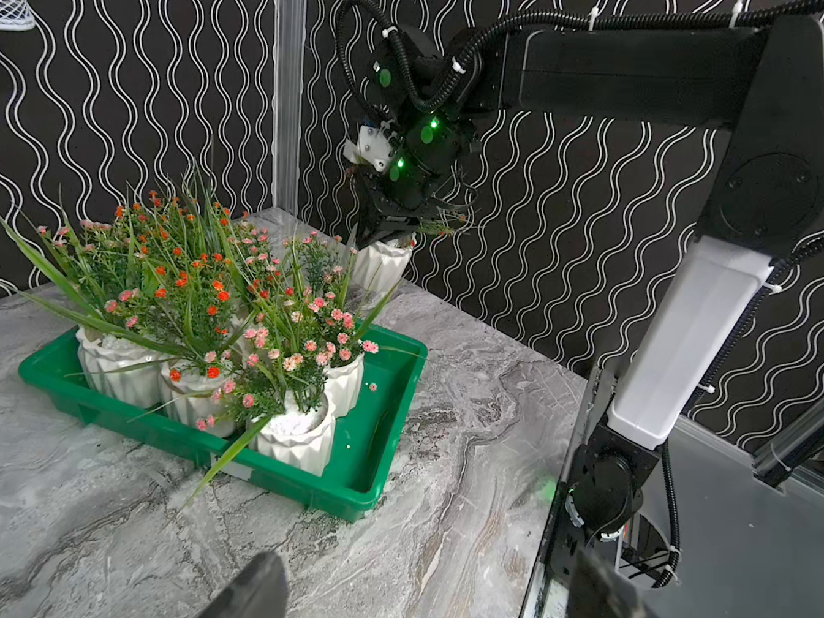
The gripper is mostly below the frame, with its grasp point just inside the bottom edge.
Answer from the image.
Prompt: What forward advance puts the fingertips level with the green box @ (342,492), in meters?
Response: 0.226

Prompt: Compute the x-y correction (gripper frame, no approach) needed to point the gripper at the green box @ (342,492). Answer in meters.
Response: left: 0.082, down: 0.202

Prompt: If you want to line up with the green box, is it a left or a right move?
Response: left

